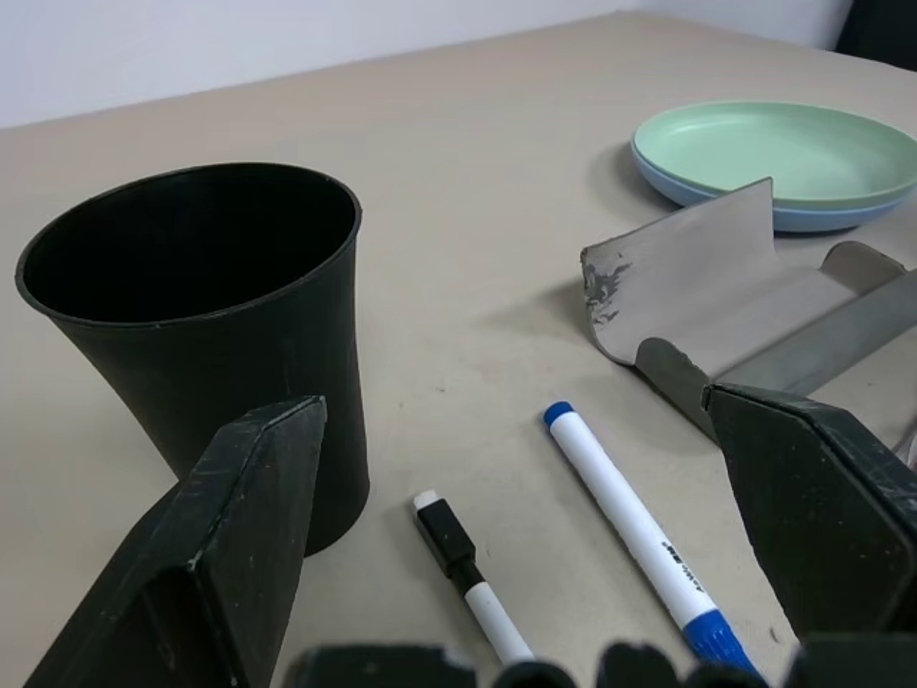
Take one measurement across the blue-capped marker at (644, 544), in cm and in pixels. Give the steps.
Actual span: about 1.3 cm
Edge pixels: (631, 553), (662, 533)
Span in pixels = sqrt((662 - 631)^2 + (553 - 533)^2) = 37 px
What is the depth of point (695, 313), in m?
0.29
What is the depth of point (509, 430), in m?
0.24
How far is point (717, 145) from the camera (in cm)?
44.4
